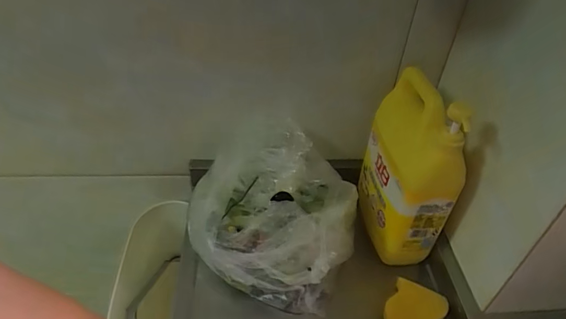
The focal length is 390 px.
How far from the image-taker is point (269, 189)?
584 mm

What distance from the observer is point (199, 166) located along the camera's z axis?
2.290 ft

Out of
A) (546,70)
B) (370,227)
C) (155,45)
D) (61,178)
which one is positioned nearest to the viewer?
(546,70)

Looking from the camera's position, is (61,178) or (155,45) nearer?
(155,45)

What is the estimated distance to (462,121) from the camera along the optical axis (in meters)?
0.427

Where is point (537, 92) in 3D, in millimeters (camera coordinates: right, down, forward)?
(271, -71, 417)

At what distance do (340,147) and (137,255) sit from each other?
47.9 cm

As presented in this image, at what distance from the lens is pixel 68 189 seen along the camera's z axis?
0.745 meters

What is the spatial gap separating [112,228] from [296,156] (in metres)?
0.456

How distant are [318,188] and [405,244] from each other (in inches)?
5.81

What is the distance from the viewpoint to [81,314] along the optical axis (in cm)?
28.7

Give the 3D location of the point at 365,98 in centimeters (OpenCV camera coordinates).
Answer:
(13.9, -10.4, 66.5)

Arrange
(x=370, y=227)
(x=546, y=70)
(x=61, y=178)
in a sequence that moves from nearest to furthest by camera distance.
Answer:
(x=546, y=70), (x=370, y=227), (x=61, y=178)

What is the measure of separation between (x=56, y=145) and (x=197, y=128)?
0.236 metres

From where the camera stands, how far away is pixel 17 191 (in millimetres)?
736

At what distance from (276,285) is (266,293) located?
45 millimetres

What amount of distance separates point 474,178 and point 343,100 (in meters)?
0.243

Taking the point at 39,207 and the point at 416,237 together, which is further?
the point at 39,207

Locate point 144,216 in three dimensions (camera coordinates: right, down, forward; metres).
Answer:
(-0.276, 0.114, 0.784)

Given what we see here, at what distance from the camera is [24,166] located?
2.222 feet

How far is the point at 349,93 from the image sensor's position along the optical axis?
65.3cm

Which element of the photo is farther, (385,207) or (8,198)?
(8,198)

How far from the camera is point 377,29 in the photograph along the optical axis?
1.867 feet
